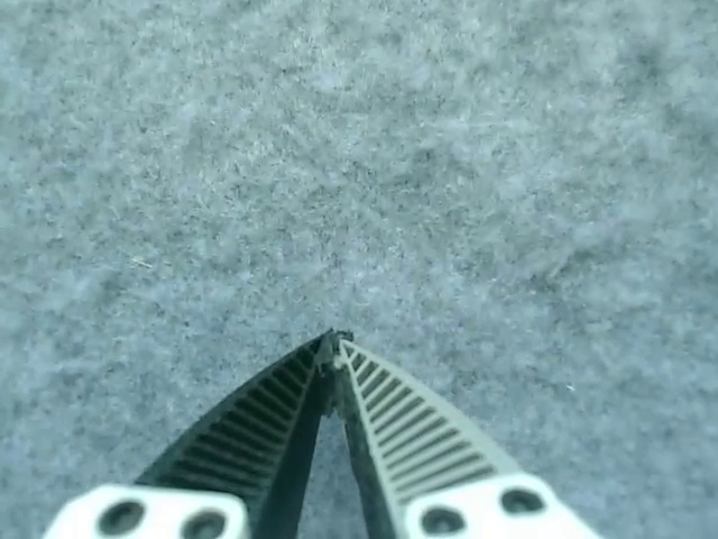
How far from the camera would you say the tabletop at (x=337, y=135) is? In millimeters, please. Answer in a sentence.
The depth of the tabletop at (x=337, y=135) is 142 millimeters.
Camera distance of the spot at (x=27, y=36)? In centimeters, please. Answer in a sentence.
Looking through the camera, the spot at (x=27, y=36) is about 16 centimeters away.
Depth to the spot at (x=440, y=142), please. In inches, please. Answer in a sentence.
The camera is separated from the spot at (x=440, y=142) by 5 inches.
